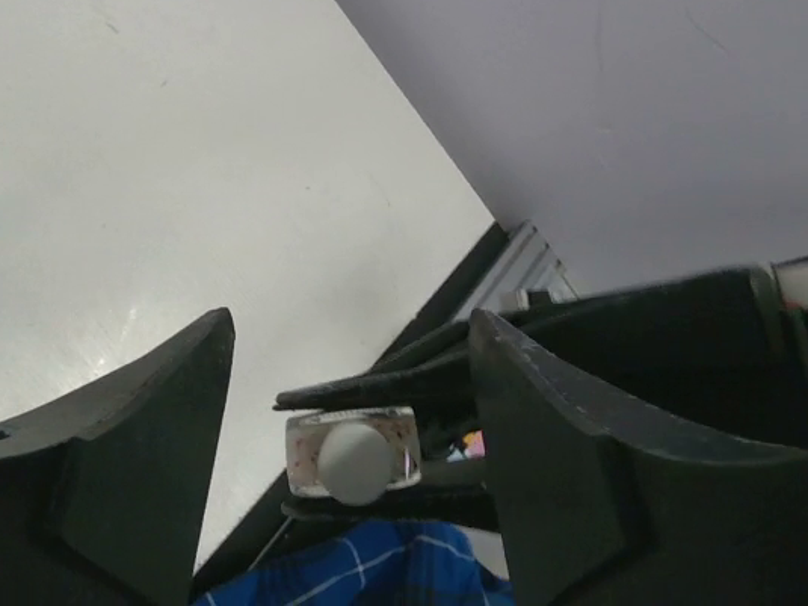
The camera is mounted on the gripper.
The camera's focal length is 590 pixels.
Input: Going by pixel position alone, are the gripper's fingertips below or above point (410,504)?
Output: Above.
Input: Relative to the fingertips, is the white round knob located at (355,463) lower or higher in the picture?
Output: Lower.
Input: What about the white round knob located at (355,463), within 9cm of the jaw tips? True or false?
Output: True.
